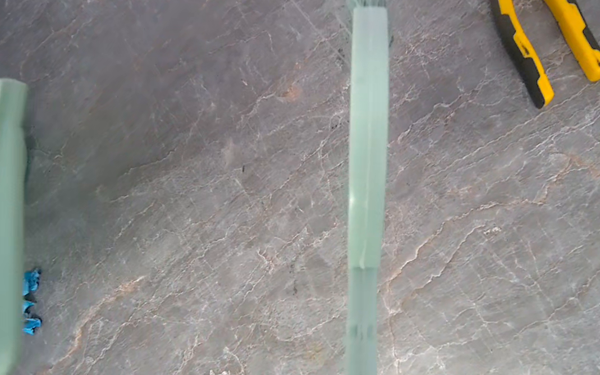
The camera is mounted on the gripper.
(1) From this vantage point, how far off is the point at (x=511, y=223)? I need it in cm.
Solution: 25.9 cm
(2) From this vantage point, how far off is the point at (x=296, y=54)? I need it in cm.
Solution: 35.3 cm
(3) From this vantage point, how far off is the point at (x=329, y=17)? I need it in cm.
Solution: 34.5 cm
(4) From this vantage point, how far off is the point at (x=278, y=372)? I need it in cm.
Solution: 32.0 cm
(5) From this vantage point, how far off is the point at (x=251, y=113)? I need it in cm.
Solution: 36.5 cm
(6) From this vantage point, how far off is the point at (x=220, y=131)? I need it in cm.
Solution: 37.7 cm
